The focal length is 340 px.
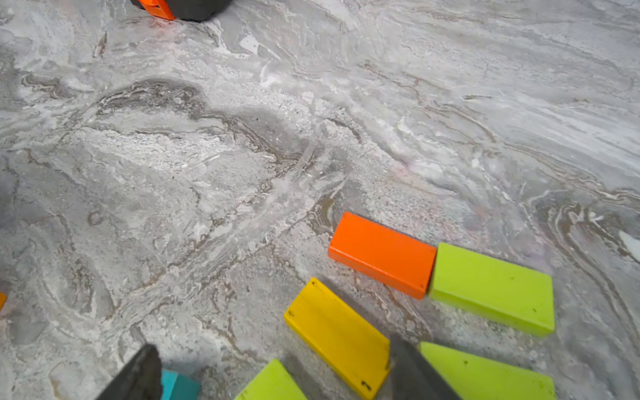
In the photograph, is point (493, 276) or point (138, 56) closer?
point (493, 276)

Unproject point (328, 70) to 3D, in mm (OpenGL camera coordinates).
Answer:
(7, 124, -345)

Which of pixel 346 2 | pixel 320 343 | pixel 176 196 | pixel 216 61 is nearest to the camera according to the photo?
pixel 320 343

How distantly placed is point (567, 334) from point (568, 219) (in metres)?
0.08

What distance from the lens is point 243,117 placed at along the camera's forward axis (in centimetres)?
30.9

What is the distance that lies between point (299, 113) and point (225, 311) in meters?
0.17

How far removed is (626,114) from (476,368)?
257mm

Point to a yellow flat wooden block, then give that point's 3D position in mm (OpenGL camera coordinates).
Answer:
(338, 337), at (8, -70, -198)

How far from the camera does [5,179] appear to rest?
26.9cm

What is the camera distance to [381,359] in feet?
0.63

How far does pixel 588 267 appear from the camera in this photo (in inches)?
9.42

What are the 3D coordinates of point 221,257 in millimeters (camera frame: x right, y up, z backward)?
(-70, -37, -236)

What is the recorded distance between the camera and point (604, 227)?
25.3cm

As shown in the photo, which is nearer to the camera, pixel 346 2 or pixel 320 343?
pixel 320 343

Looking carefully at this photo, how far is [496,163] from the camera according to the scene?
281 mm

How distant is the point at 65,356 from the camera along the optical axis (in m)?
0.20

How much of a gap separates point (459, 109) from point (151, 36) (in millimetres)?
353

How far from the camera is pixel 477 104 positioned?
0.32 meters
